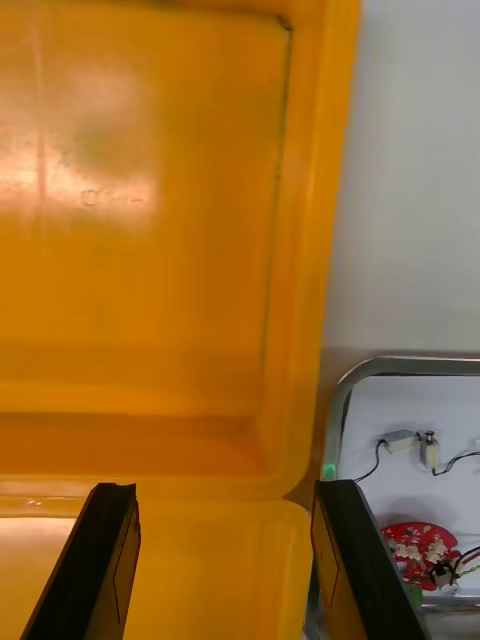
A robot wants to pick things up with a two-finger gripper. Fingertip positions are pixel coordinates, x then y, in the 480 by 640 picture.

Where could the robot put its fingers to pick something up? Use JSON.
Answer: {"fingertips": [[393, 419], [405, 458]]}

